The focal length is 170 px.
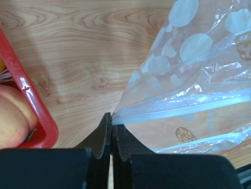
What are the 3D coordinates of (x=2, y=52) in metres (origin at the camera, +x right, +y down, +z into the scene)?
(-0.122, -0.042, 0.159)

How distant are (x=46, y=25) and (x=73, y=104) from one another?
125mm

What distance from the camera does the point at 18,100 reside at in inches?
7.50

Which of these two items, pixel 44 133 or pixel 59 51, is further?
pixel 59 51

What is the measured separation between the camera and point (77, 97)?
27.2 centimetres

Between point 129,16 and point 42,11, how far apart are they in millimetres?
134

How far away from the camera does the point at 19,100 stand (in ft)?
0.629

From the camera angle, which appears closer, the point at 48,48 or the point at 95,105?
the point at 48,48

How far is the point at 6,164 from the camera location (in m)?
0.030

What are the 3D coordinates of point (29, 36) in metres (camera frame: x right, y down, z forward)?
(-0.137, -0.083, 0.232)

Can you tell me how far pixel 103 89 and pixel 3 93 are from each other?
14.5cm

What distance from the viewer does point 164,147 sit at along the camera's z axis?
35.3cm

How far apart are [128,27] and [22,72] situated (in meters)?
0.183

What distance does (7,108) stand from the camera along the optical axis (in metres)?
0.179

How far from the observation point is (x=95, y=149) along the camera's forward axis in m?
0.074

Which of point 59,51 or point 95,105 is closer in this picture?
point 59,51

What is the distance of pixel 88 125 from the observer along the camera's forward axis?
287mm
